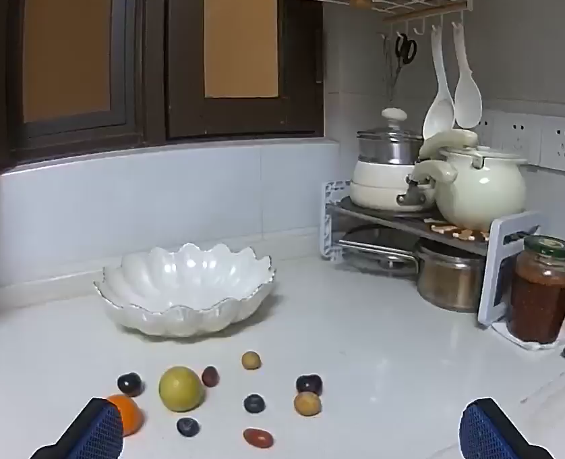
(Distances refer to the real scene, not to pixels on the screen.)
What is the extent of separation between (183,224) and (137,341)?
0.956 feet

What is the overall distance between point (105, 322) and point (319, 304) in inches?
13.82

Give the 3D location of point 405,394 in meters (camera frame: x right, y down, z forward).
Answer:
(0.140, 0.185, 0.431)

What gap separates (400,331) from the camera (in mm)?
577

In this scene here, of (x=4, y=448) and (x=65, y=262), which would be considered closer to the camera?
(x=4, y=448)

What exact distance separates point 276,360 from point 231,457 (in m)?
0.179

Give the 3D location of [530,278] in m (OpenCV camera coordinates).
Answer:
(0.344, 0.059, 0.500)

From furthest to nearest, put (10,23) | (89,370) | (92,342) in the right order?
(10,23) → (92,342) → (89,370)

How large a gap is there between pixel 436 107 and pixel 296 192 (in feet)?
1.121

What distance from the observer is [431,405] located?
408 mm

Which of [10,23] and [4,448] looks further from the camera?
[10,23]

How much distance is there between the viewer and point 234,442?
1.188ft

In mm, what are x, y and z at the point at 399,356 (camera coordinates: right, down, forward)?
(153, 163, 510)

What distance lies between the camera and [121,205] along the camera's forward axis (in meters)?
0.732

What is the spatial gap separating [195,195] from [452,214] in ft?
1.540

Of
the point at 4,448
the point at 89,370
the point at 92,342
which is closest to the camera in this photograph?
the point at 4,448

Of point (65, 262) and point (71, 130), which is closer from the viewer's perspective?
point (65, 262)

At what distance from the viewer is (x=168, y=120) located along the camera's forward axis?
80.0cm

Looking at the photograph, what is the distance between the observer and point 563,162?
569mm

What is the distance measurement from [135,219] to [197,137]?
0.697ft

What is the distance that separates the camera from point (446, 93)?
2.220 ft

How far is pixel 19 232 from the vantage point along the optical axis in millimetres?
653

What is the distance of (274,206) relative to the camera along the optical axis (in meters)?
0.870
